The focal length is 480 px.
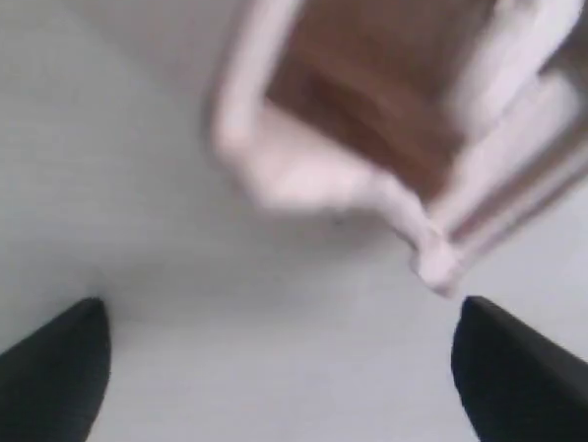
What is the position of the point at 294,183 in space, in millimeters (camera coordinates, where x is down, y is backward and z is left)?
(-6, -80, 0)

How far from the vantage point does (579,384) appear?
0.08m

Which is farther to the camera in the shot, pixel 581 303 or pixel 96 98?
pixel 581 303

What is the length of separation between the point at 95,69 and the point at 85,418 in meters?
0.07

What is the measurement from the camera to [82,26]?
10.3 cm

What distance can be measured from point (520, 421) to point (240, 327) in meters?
0.07

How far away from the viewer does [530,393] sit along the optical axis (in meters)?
0.09

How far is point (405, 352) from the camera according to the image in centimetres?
14.1

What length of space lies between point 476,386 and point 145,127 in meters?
0.09

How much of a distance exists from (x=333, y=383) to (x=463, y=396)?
37 millimetres

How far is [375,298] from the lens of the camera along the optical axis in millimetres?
134

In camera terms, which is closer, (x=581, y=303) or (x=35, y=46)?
(x=35, y=46)

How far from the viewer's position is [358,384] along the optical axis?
0.14 meters

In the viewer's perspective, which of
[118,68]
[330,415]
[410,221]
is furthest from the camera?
[330,415]

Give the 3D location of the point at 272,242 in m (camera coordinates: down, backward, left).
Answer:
(0.005, -0.124, 0.006)

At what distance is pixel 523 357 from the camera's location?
0.302ft

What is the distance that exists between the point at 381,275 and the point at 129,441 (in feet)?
0.27

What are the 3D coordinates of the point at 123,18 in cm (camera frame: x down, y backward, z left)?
(-4.4, -10.4, 3.7)

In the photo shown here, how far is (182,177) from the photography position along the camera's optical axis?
11.5cm

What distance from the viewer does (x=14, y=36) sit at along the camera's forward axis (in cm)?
10.1

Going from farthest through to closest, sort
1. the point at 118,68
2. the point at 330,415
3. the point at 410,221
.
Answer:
the point at 330,415, the point at 118,68, the point at 410,221

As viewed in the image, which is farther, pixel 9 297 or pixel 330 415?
pixel 330 415

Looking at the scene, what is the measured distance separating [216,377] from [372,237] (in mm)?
57
